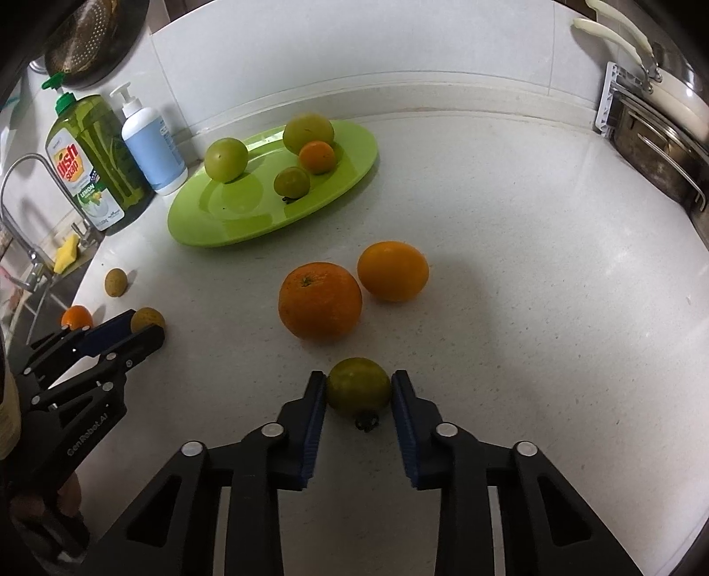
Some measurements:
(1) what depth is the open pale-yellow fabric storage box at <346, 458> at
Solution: I can't see the open pale-yellow fabric storage box here.
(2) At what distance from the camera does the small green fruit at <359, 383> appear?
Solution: Its depth is about 0.109 m.
